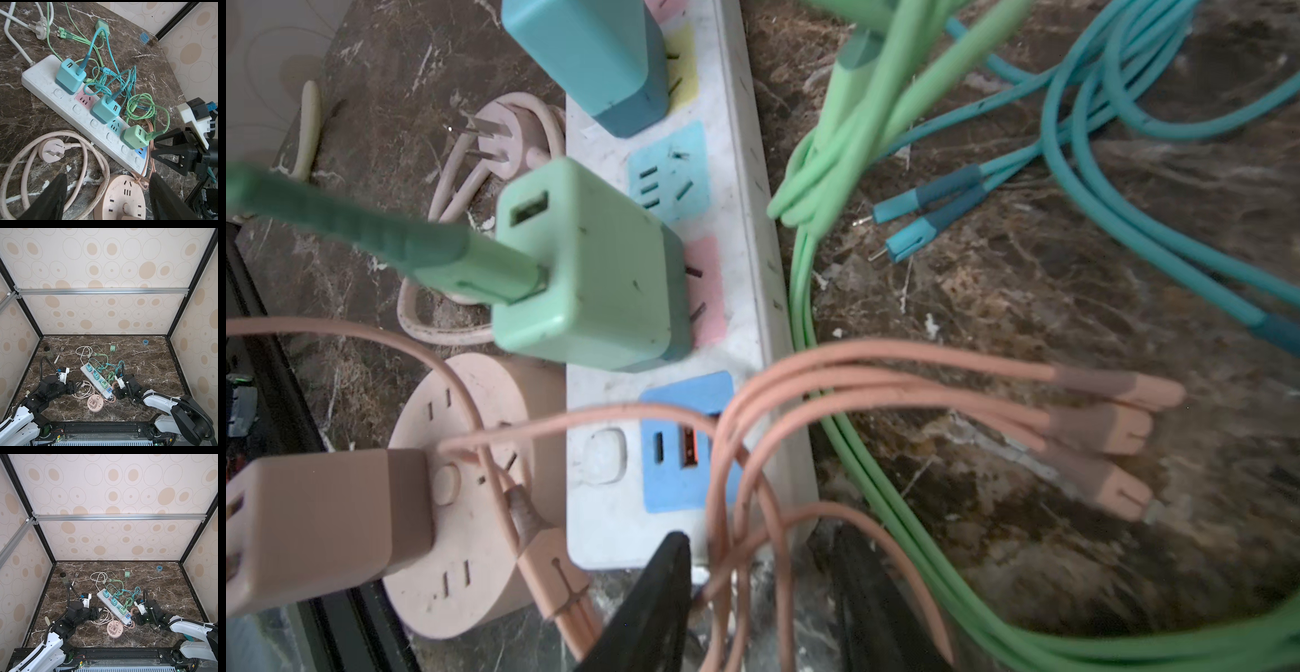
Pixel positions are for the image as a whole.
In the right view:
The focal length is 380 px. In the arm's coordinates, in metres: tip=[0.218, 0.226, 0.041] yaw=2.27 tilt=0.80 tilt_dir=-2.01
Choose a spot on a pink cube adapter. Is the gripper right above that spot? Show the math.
Pink cube adapter: at (324, 519)
Spot straight below the gripper: (758, 546)
Gap right in the image: about -0.146 m
Gap up in the image: about 0.001 m
Image right, in the arm's axes = (cos(yaw), sin(yaw)) = (cos(2.27), sin(2.27)) = (-0.644, 0.765)
Image up, in the arm's axes = (-sin(yaw), cos(yaw)) = (-0.765, -0.644)
Move = gap right * image right + gap up * image up = -0.146 * (-0.644, 0.765) + 0.001 * (-0.765, -0.644) = (0.093, -0.112) m
Goal = tip + move = (0.218, 0.226) + (0.093, -0.112) = (0.311, 0.114) m
Length of the move = sqrt(0.093^2 + (-0.112)^2) = 0.146 m
Lined up (within 0.02 m)? 0.146 >= 0.02, so no
